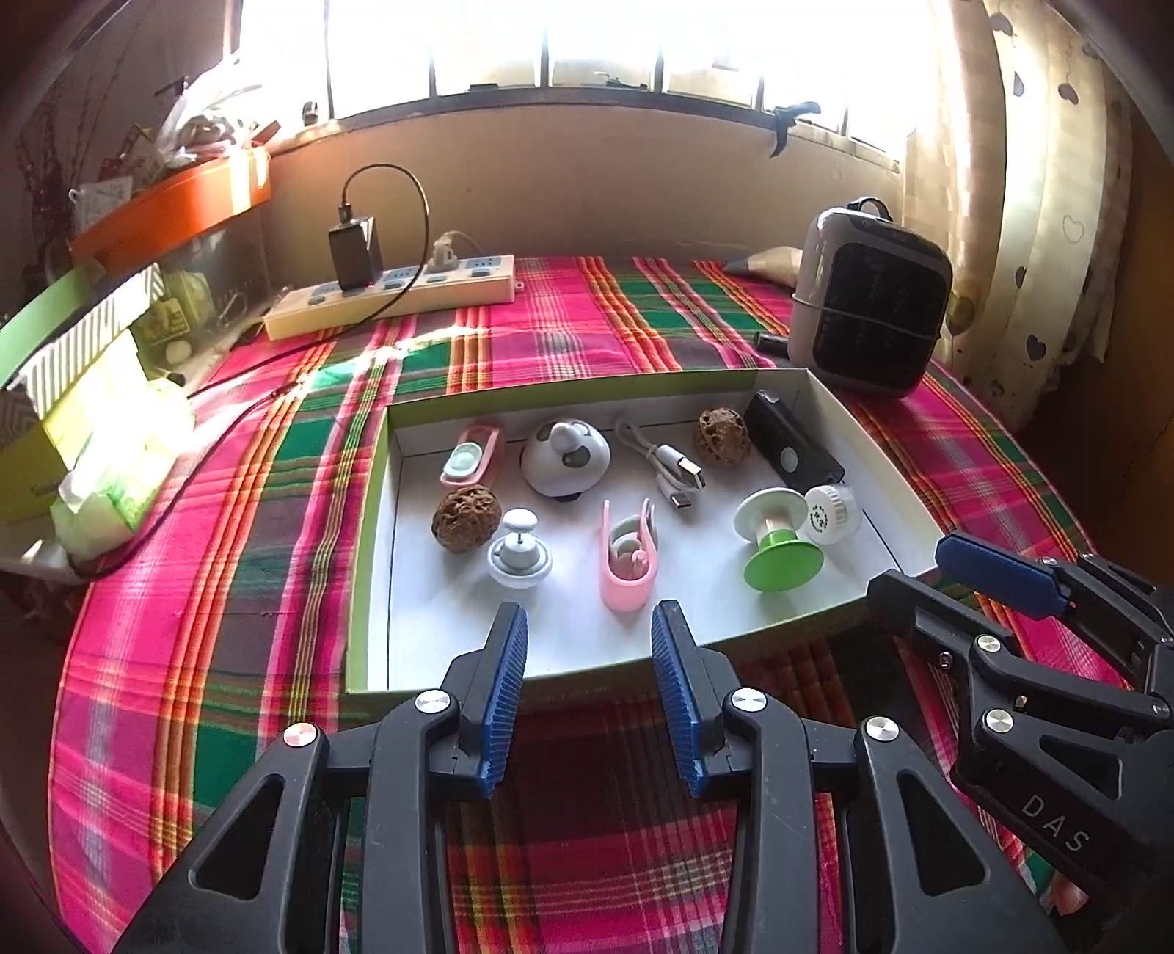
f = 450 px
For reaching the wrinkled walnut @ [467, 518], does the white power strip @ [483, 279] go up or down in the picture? Down
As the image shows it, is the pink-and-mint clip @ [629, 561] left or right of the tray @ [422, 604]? Right
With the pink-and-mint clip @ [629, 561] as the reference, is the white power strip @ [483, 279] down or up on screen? Up
